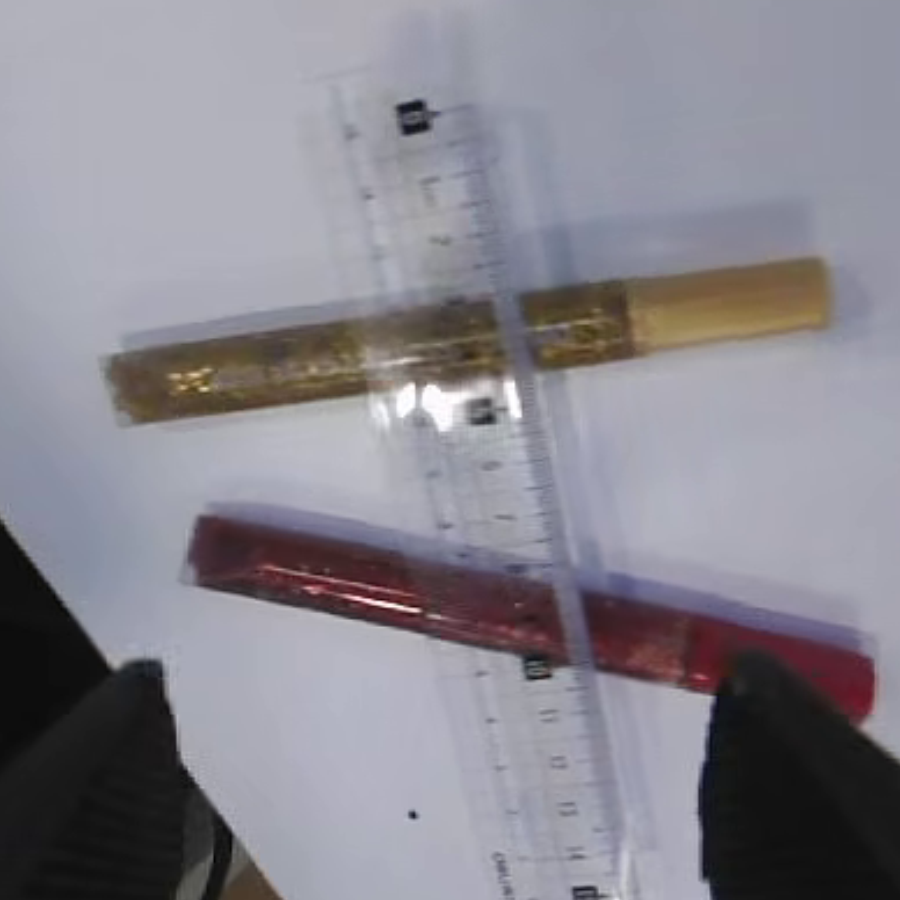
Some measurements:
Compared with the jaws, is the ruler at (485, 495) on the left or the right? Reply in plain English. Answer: I'm going with right.
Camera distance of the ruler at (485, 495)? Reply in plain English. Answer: It's roughly 20.8 cm from the lens.
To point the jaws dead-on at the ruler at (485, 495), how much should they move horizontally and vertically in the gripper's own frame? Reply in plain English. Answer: Shift 1.1 cm to the right and 2.1 cm down.
